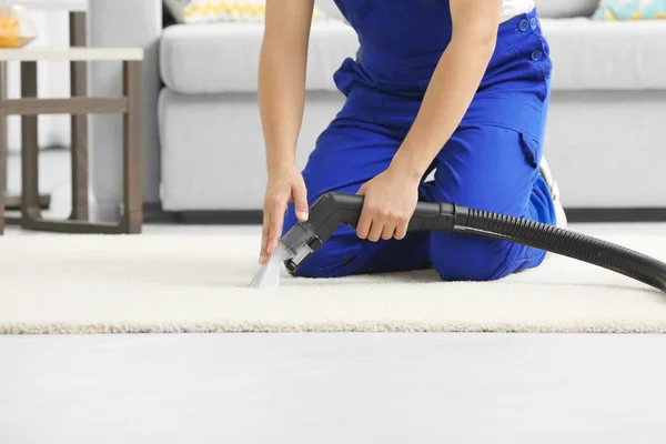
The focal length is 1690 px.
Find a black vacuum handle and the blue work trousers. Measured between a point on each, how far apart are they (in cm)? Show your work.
Black vacuum handle: pixel (416, 222), depth ≈ 271.3 cm
Blue work trousers: pixel (457, 168), depth ≈ 281.4 cm
Offset across the image ≈ 11.6 cm
Depth offset = 281.4 − 271.3 = 10.1 cm
Distance = √(offset across the image² + depth offset²) = √(11.6² + 10.1²) = 15.4 cm
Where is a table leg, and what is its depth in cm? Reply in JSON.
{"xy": [78, 123], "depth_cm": 395.0}
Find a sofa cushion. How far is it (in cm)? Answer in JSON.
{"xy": [240, 56], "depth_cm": 369.0}
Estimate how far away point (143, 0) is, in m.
3.796
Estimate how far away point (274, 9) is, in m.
2.843
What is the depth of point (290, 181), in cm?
268.4
